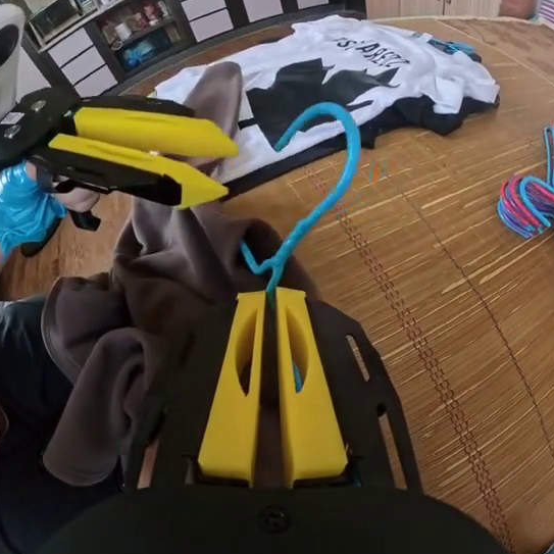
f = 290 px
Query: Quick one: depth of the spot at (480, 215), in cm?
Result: It's about 36.8 centimetres away.
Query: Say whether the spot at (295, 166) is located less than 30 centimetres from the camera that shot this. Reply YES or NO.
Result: NO
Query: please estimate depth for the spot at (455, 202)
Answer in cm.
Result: I'd estimate 38.5 centimetres.
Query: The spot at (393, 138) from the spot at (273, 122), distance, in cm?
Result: Looks like 23.1 centimetres.
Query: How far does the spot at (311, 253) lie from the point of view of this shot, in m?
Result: Estimated at 0.387 metres.
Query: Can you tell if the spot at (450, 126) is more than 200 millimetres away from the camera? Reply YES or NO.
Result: YES
